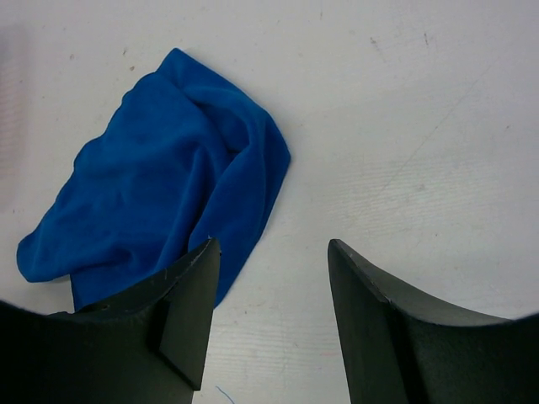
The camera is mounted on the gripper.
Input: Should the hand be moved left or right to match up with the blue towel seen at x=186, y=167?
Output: left
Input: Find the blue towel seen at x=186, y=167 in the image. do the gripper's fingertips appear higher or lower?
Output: lower
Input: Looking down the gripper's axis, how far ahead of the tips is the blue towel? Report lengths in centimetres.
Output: 14.4 centimetres
